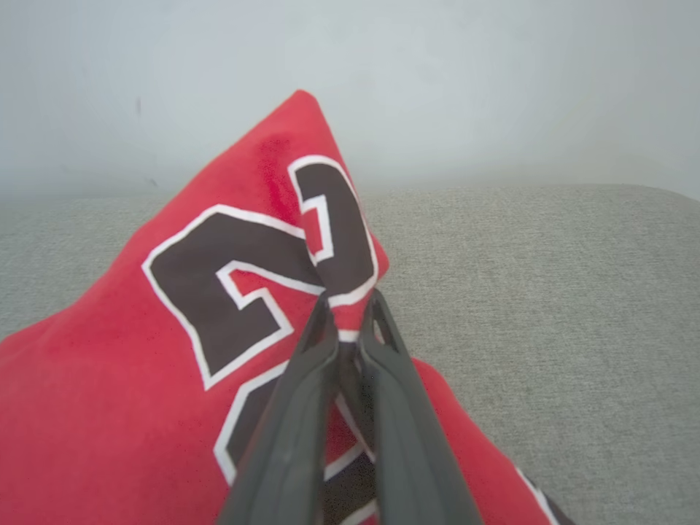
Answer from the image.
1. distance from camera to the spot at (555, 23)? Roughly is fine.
0.28m.
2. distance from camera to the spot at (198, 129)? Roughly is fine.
0.36m.
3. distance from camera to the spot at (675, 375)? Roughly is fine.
0.16m.
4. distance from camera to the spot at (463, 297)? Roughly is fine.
0.19m.
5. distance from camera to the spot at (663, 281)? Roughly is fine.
0.20m.
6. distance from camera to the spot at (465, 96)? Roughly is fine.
0.33m.
